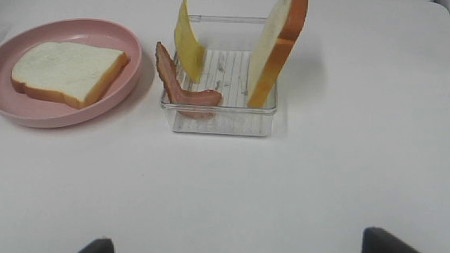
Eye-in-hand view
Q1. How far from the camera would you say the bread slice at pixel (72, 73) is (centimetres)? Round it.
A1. 52cm

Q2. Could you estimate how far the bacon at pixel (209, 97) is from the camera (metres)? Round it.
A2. 0.50m

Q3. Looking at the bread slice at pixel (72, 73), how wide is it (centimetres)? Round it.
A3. 13cm

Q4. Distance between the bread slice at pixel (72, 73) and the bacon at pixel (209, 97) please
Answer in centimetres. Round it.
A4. 18cm

